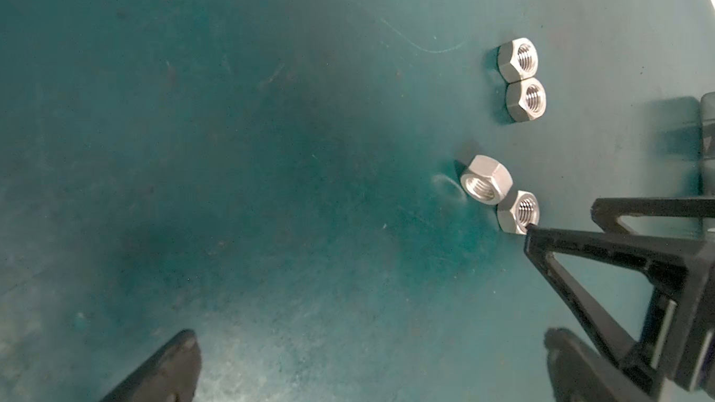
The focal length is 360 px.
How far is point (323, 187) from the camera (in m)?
0.154
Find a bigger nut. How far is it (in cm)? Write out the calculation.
Pixel: (485, 179)
Edges: (468, 167), (506, 194)
Size in pixels = sqrt((506 - 468)**2 + (194 - 167)**2) = 47 px
Actual size ~ 2.3 cm
Distance from the camera = focal length * actual size / size in pixels = 360 * 2.3 / 47 = 17.6 cm
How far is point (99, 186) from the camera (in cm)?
11.4
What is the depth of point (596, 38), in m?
0.282
